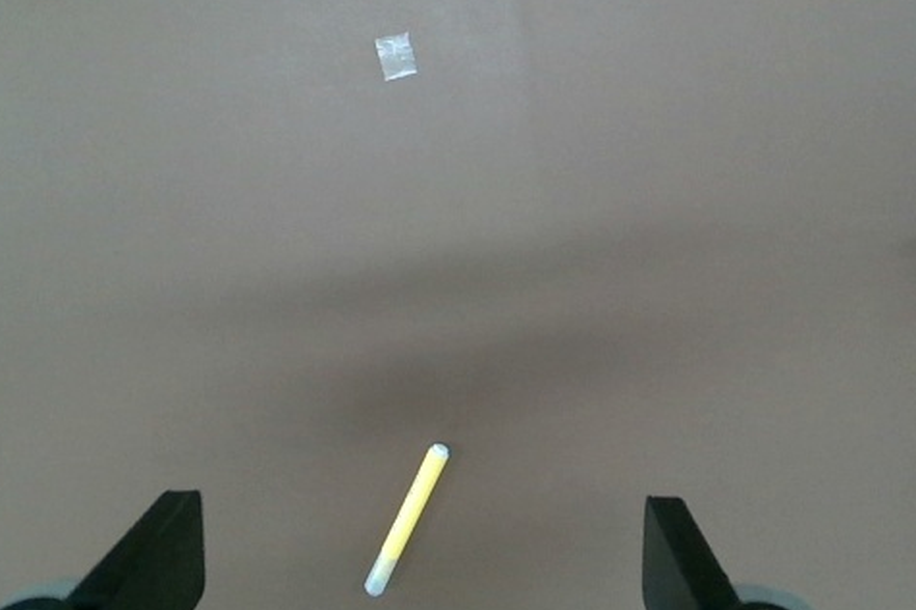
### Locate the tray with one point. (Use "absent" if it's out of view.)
absent

